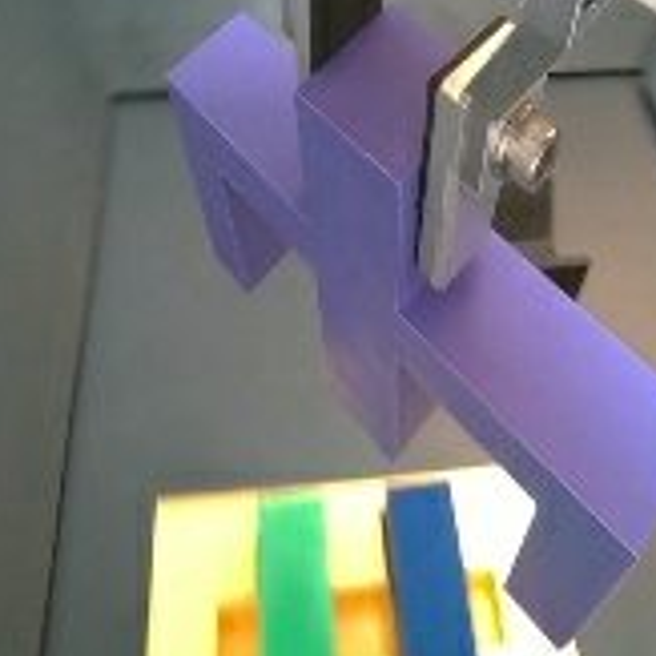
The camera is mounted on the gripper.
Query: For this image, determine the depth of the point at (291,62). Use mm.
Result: around 205 millimetres
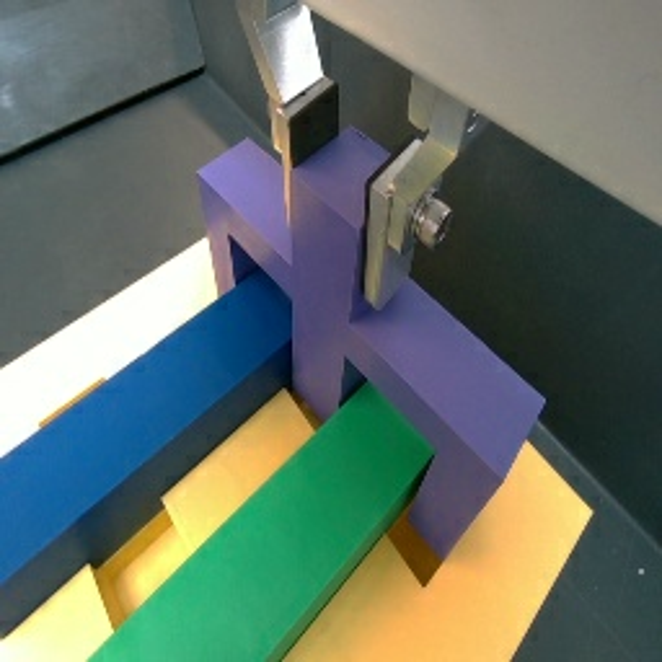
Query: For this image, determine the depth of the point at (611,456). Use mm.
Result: around 242 millimetres
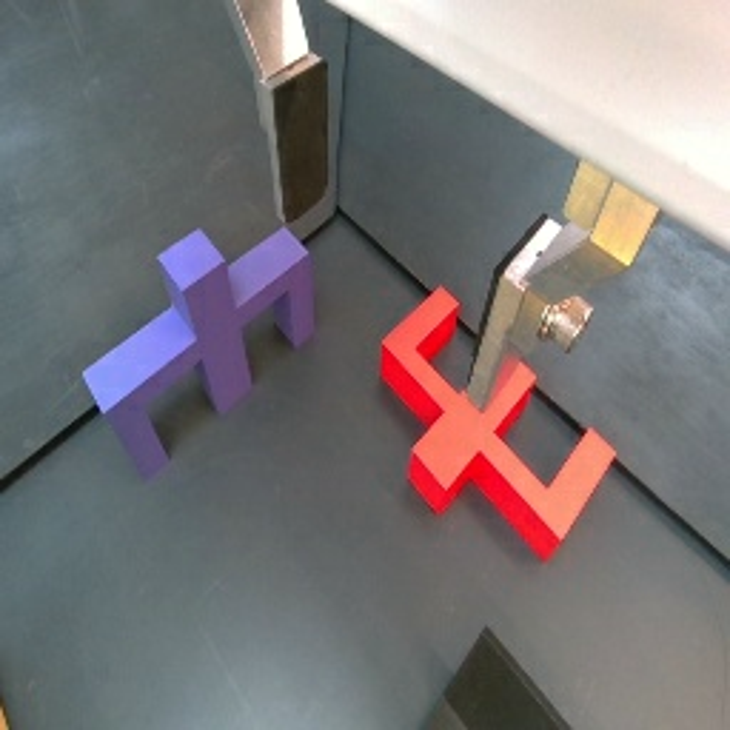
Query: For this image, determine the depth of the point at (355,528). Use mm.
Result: around 299 millimetres
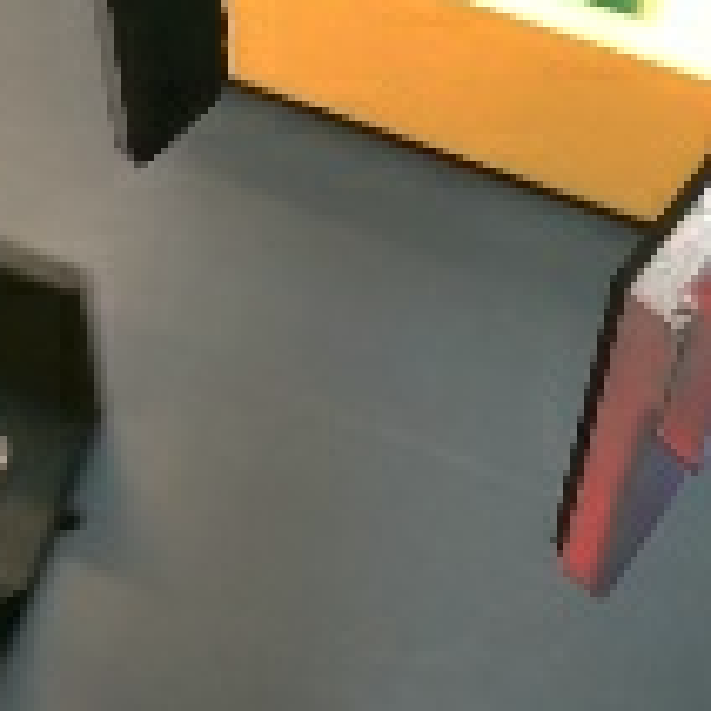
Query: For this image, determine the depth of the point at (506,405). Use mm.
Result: around 346 millimetres
